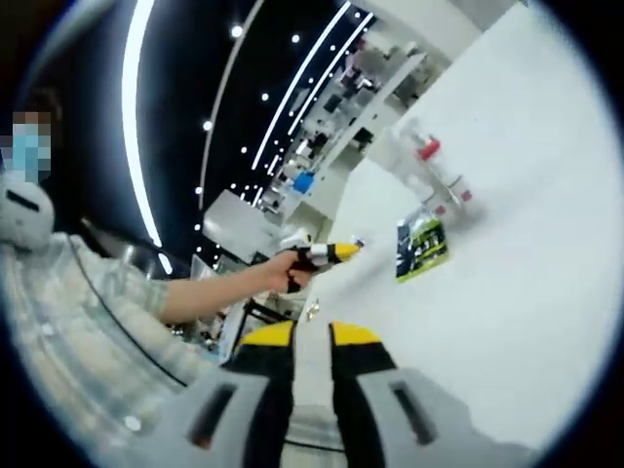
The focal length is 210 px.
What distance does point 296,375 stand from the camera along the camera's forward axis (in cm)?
42.9

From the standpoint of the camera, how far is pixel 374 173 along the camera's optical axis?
77.9 cm

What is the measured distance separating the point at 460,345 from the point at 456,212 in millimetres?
185

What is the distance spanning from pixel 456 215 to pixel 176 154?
3573 mm

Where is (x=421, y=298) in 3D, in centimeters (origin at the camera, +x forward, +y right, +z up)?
(26.5, 16.5, -10.0)

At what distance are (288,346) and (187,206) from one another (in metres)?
4.682

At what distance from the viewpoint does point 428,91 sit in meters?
0.659

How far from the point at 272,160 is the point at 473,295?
593.8 cm

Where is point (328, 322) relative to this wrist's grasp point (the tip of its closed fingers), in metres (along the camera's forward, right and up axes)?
(0.348, 0.028, -0.169)

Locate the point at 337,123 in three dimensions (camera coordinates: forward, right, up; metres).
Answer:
(5.036, 0.697, 3.011)

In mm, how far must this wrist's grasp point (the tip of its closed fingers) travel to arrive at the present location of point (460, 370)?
179

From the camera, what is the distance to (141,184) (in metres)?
1.658

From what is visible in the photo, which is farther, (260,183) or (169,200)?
(260,183)

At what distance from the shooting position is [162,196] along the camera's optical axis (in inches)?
111.79

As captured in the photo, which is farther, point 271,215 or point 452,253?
point 271,215

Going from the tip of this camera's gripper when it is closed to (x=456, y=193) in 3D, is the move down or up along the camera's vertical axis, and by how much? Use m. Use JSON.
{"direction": "up", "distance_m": 0.107}

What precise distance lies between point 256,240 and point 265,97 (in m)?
3.293

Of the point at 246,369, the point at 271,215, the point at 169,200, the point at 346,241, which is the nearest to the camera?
the point at 246,369

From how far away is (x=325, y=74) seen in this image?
471.6cm

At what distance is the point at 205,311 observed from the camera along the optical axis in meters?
0.374

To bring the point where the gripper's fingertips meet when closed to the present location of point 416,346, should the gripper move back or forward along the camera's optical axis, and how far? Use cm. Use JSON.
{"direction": "forward", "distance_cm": 9.1}

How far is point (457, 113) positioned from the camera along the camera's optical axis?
0.381 metres

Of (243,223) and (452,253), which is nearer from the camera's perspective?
(452,253)

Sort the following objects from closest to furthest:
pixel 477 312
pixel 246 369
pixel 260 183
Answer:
pixel 246 369, pixel 477 312, pixel 260 183

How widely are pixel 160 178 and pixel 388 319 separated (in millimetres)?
3585

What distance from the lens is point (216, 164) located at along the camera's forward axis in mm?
4025

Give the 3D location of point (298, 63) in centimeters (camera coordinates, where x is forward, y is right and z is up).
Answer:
(355.9, -32.0, 394.5)
